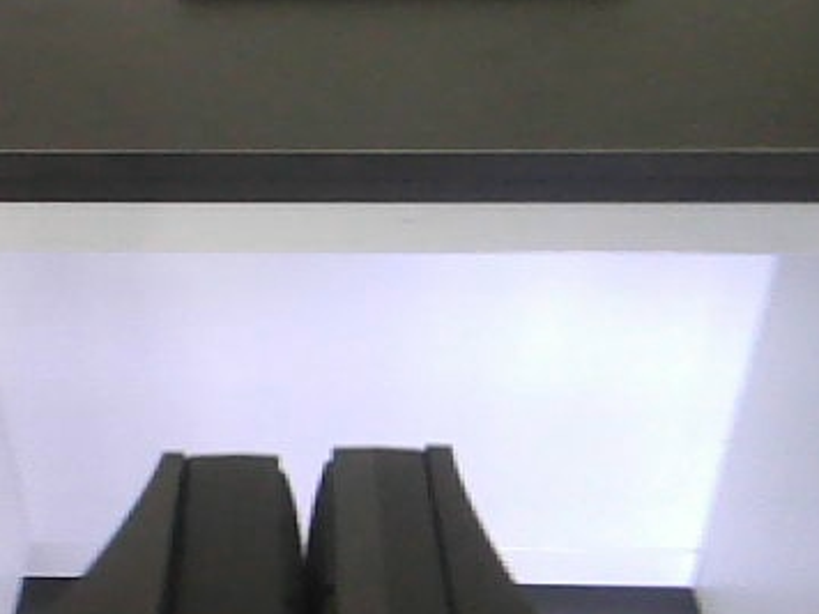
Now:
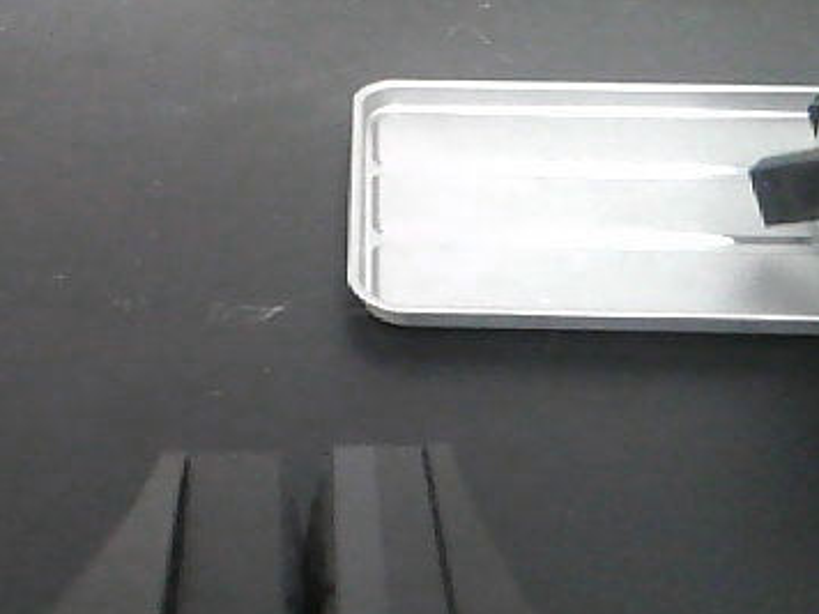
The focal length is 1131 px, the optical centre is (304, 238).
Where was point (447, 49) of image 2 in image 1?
out of view
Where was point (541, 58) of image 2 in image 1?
out of view
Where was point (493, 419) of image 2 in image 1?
[253, 11]
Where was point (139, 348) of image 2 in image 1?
out of view
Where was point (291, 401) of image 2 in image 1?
[134, 9]
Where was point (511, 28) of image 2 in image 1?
out of view
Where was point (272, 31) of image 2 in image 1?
out of view
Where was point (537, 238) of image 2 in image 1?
out of view
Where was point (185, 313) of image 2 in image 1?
out of view
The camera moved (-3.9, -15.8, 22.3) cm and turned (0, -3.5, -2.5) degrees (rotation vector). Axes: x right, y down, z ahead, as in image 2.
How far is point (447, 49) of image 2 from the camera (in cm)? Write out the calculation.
Same point in image 1: out of view, so can't triangulate
Estimated depth ≈ 50.3 cm
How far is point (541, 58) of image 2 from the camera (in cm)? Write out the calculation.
Same point in image 1: out of view, so can't triangulate
Estimated depth ≈ 49.3 cm
